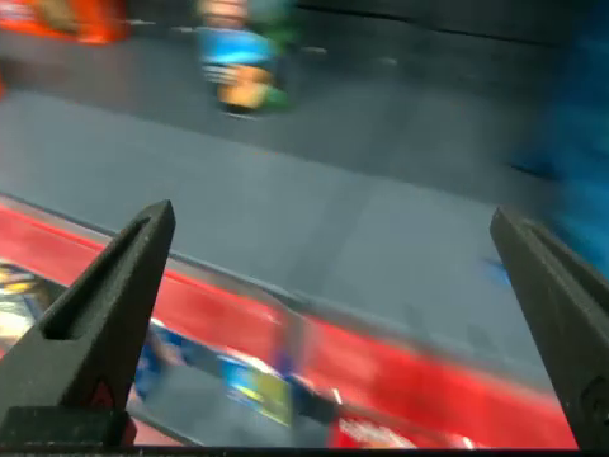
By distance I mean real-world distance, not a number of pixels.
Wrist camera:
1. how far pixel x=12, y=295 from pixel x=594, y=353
around 67.6 cm
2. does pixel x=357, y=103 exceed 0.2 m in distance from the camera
yes
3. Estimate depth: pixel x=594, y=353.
around 7.9 cm
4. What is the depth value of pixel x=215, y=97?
around 40.8 cm
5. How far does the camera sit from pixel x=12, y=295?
around 56.9 cm
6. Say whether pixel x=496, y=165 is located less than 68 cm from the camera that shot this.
yes
